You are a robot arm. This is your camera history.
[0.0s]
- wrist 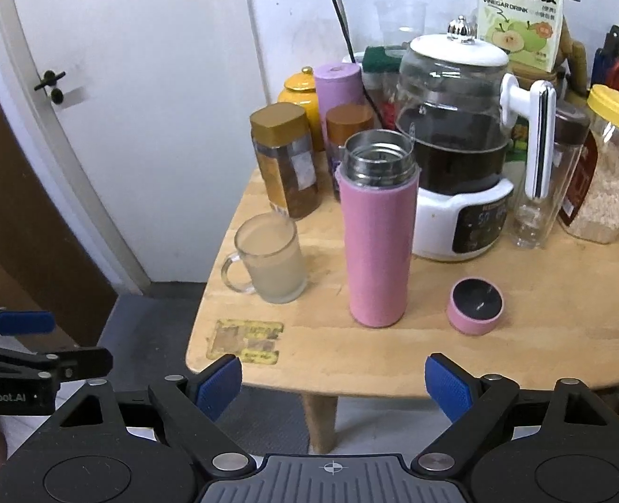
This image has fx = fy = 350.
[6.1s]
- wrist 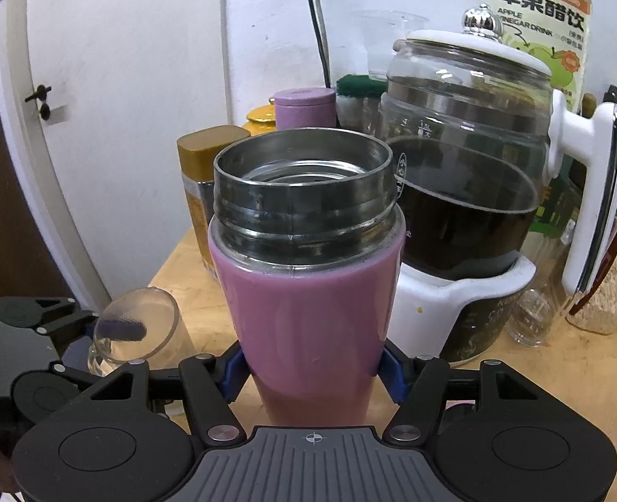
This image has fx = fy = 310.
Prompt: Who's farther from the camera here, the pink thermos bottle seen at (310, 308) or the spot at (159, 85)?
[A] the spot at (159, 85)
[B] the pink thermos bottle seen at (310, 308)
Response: [A] the spot at (159, 85)

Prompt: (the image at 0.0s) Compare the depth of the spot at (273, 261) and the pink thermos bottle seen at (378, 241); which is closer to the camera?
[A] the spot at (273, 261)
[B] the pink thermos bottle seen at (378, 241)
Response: [B] the pink thermos bottle seen at (378, 241)

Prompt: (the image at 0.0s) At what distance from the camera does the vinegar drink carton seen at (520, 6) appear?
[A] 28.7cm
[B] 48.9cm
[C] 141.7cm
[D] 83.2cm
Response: [A] 28.7cm

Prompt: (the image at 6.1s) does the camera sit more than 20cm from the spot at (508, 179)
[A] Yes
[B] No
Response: [B] No

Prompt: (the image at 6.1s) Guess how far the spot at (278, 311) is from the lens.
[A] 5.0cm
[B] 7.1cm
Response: [B] 7.1cm

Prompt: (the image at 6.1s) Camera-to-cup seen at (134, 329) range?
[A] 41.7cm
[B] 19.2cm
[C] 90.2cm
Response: [B] 19.2cm

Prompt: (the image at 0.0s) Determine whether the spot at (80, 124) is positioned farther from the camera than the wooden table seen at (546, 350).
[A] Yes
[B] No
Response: [A] Yes

